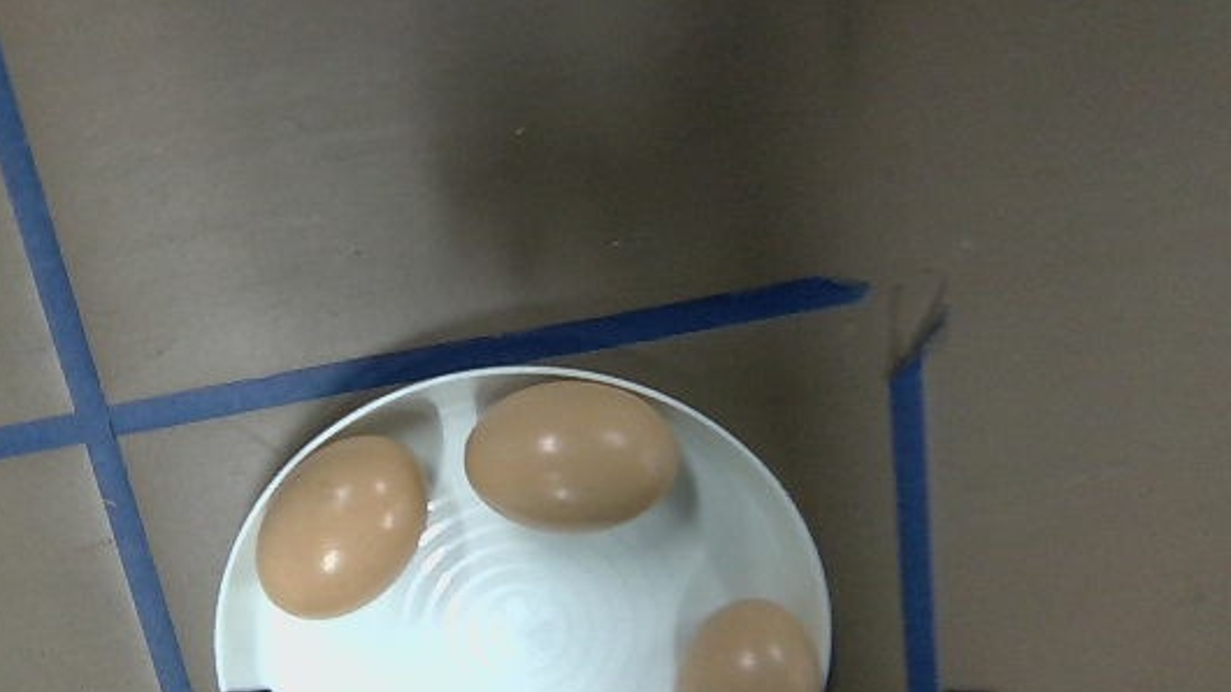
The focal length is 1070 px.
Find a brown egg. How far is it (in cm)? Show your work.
Position in the image: (340, 530)
Edge pixels: (271, 599), (412, 457)
Apparent span = √((412 - 271)² + (599 - 457)²) = 200 px
Real span ≈ 5.5 cm
Distance from the camera = focal length × real span / apparent span = 1070 × 5.5 / 200 = 29.4 cm
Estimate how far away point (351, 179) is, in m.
0.30
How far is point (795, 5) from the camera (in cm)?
28.2
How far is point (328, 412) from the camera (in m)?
0.32
